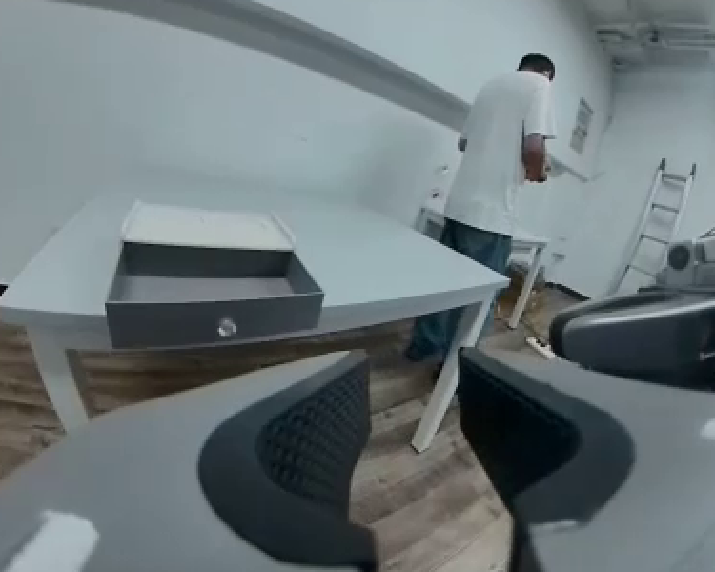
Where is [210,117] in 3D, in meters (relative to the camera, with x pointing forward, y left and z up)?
(1.024, 0.631, 0.641)

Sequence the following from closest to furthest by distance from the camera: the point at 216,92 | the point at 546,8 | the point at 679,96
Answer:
the point at 216,92, the point at 546,8, the point at 679,96

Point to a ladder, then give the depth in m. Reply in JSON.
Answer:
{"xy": [658, 199], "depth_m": 1.798}

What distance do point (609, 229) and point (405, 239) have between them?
293.1cm

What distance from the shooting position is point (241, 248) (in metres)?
0.395

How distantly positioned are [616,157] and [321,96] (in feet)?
10.455

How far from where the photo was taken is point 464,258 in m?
0.823

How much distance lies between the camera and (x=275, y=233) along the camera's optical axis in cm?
45.9

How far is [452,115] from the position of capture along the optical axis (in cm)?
145.4

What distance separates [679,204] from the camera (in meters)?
1.596

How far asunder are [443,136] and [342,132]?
0.655 meters

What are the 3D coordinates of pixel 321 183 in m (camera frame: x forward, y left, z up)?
(1.373, 0.191, 0.491)

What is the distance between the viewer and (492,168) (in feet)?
3.244

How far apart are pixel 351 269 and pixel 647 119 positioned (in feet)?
11.883

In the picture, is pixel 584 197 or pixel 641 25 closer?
pixel 641 25

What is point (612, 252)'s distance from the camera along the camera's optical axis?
2315mm

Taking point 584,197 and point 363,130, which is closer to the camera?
point 363,130

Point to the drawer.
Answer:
(214, 294)

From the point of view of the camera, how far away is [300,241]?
2.174ft
